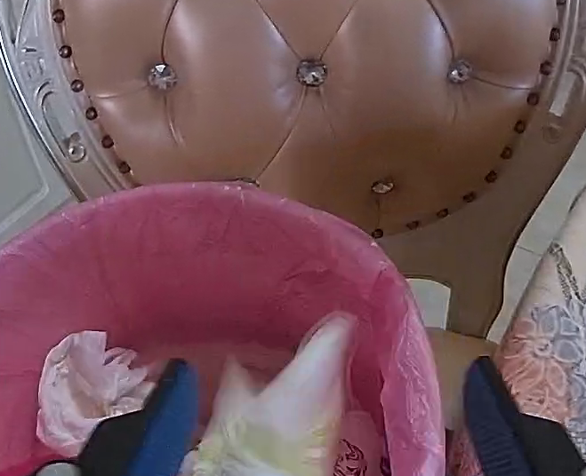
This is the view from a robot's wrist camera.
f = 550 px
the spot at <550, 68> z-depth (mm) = 418
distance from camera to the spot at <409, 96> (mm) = 417
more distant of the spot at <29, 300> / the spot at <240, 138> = spot at <240, 138>
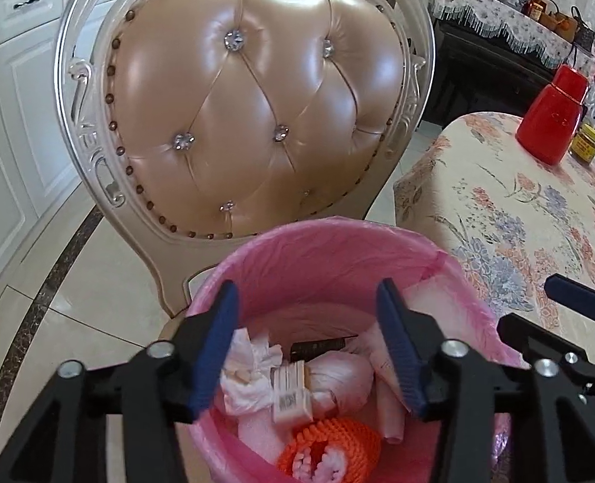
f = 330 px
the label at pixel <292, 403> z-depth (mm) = 262
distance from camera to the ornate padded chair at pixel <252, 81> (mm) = 334
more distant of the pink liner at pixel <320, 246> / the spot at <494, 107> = spot at <494, 107>
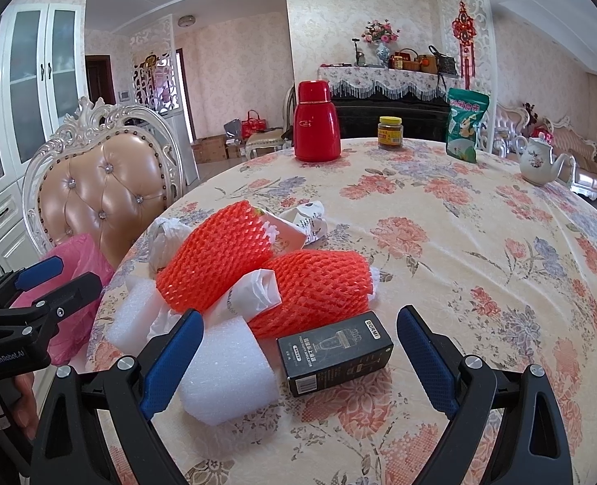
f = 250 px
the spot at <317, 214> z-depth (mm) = 343
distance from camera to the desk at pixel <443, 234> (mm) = 348
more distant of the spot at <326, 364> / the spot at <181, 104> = spot at <181, 104>
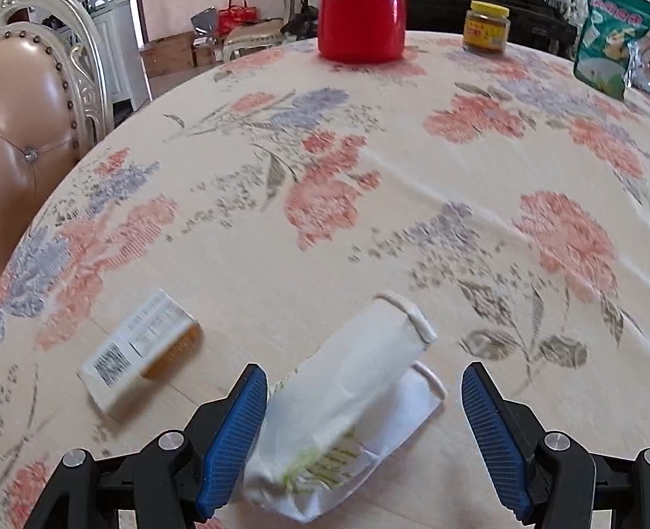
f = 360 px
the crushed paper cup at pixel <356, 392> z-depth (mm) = 102
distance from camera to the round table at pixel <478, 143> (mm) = 301
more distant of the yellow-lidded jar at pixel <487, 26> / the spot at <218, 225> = yellow-lidded jar at pixel <487, 26>
